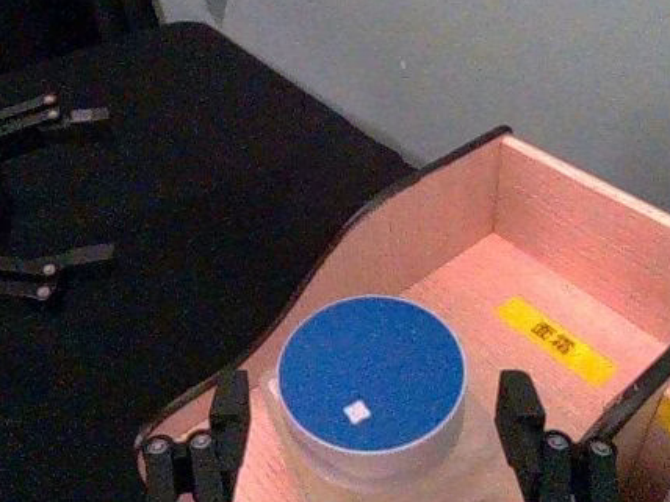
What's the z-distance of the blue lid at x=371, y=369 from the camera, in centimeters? Roughly 15.4 centimeters.
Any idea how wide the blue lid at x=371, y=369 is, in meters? My estimate is 0.045 meters.
